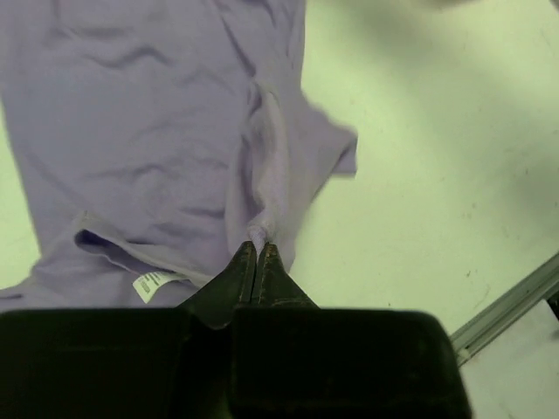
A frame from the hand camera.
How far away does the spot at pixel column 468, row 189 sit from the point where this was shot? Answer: 42.9 cm
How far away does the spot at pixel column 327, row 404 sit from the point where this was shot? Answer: 2.9 cm
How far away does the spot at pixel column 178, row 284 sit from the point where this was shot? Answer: 33.5 cm
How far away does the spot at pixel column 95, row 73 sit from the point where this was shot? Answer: 38.0 cm
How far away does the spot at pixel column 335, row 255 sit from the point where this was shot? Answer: 38.3 cm
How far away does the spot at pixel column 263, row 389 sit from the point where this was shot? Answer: 3.0 cm
